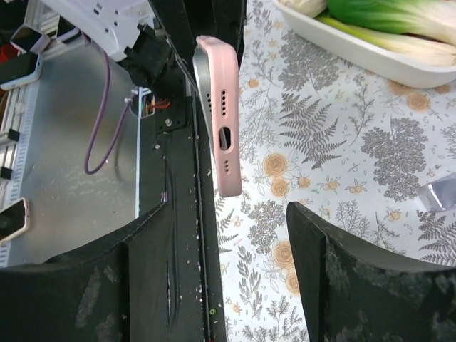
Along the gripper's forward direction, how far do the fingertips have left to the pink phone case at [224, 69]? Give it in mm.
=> 25
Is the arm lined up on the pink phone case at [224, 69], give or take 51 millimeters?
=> No
